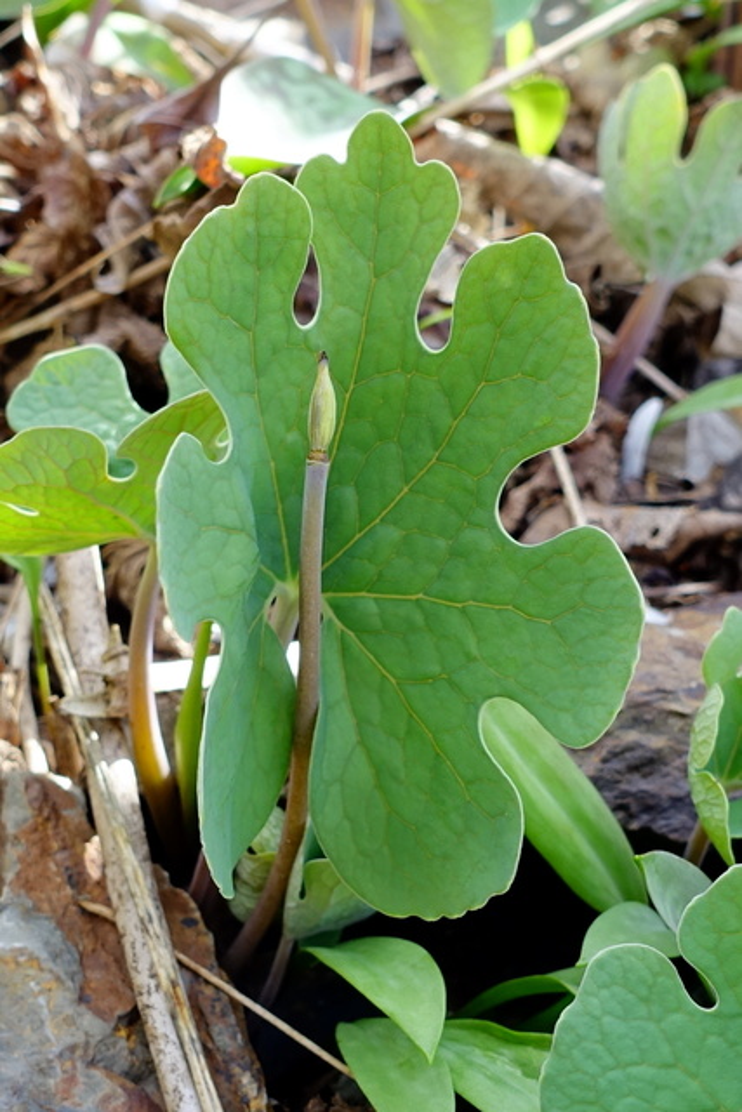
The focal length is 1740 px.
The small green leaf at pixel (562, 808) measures fifteen millimetres across.
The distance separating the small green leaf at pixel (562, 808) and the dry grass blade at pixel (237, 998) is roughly sixty-six millimetres.
